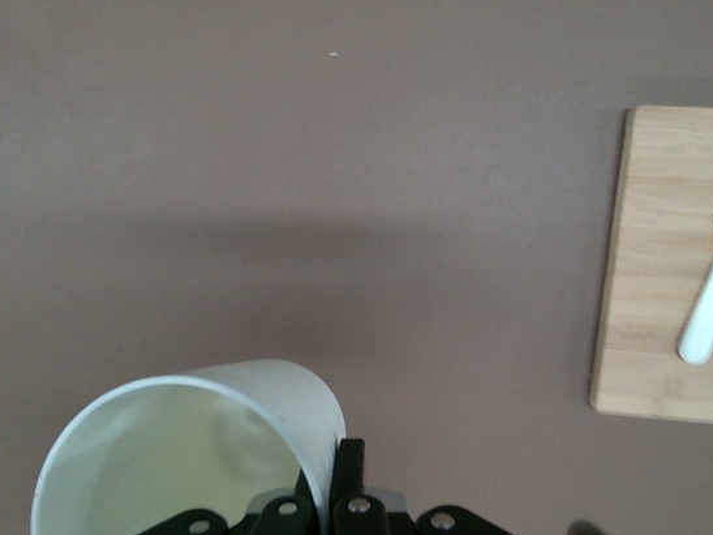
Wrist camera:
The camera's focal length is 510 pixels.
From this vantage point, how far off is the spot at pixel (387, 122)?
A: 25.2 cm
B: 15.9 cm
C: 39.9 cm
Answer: C
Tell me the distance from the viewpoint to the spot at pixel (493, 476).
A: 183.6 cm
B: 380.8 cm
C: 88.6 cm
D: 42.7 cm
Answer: D
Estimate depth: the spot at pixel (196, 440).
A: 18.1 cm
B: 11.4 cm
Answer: A
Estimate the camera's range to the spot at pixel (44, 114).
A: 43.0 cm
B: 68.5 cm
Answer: A
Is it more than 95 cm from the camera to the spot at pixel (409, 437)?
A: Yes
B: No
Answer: B
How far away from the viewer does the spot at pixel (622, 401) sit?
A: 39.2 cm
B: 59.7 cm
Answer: A
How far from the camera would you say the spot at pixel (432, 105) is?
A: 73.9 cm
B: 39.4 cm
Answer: B
